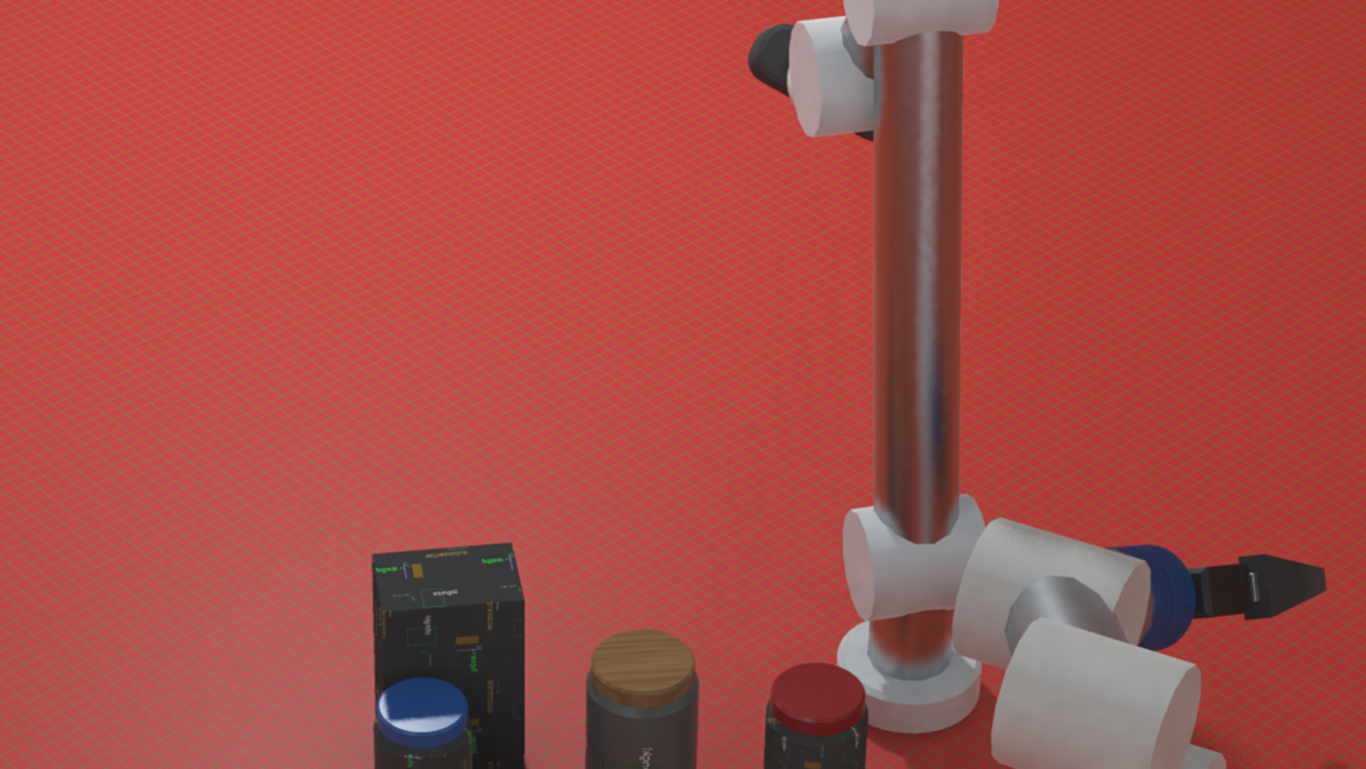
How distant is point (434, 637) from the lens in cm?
299.6

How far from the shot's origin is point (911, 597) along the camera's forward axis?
10.065 feet

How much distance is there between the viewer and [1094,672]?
104.76 inches

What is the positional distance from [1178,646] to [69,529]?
85.3cm

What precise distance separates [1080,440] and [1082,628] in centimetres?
71.2

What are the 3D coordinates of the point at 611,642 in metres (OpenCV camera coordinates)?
(-0.050, 0.181, 3.007)

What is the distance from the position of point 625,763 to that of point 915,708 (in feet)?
0.79

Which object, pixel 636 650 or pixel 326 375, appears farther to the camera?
pixel 326 375

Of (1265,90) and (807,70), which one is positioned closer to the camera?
(807,70)

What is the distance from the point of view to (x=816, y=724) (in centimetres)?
295.8

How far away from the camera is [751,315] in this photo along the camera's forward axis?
3569mm

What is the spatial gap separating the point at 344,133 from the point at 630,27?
315 mm

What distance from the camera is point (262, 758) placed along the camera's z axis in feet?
10.15

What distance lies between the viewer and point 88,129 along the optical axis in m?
3.78

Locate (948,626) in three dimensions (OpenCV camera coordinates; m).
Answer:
(0.193, 0.175, 3.116)

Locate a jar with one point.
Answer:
(422, 727)

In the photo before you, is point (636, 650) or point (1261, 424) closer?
point (636, 650)

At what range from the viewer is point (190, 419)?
11.257ft
